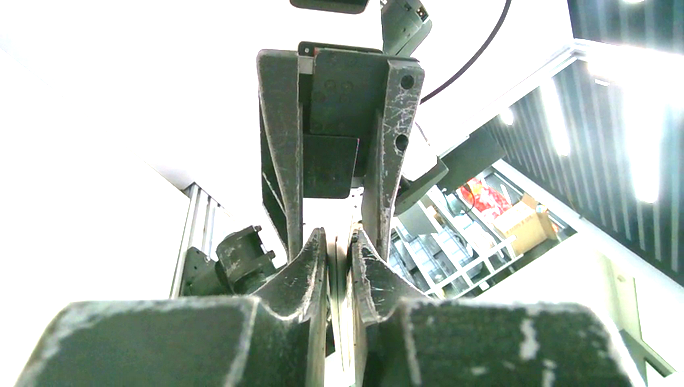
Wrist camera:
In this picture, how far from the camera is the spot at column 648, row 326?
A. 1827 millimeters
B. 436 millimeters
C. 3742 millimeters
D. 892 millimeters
C.
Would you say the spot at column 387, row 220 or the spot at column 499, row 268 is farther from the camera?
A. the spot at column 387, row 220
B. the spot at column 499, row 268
B.
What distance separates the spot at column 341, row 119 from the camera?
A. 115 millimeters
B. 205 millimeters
B.
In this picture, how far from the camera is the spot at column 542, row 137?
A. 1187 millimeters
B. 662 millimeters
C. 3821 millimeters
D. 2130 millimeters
C.
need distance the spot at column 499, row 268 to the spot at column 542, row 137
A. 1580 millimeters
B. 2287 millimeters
A.
